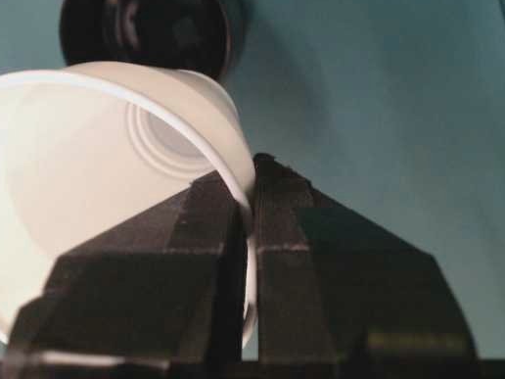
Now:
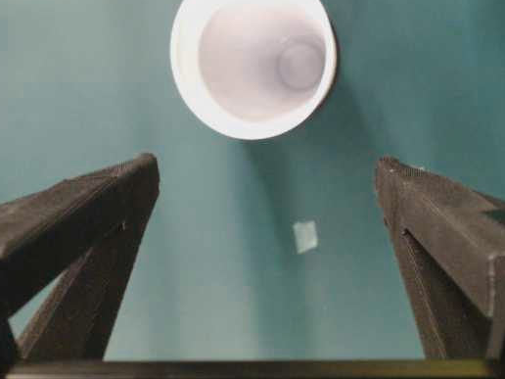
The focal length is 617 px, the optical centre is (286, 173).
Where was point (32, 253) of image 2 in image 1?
on the gripper
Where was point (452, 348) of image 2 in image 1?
on the gripper
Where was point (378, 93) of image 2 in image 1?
[303, 26]
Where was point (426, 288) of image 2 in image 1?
on the gripper
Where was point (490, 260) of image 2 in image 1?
on the gripper
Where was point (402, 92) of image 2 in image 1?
[331, 20]
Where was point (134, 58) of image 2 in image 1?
[22, 33]
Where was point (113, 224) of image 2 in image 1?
on the gripper
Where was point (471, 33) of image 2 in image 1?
out of view
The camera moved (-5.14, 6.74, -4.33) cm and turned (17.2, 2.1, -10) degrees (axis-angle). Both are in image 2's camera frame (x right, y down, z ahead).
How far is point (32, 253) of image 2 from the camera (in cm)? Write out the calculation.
Same point in image 1: it moves with the camera, so can't triangulate
Estimated depth: about 7.3 cm
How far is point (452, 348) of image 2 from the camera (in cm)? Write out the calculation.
Same point in image 1: it moves with the camera, so can't triangulate
Estimated depth: about 9.2 cm
